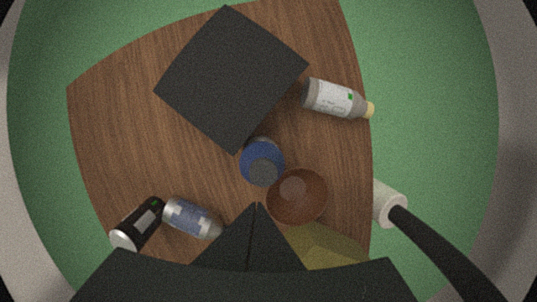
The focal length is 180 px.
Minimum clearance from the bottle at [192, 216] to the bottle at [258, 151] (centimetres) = 10.2
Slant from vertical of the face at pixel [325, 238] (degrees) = 0
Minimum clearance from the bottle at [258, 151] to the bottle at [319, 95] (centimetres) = 6.8
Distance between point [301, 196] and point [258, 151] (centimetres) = 15.7
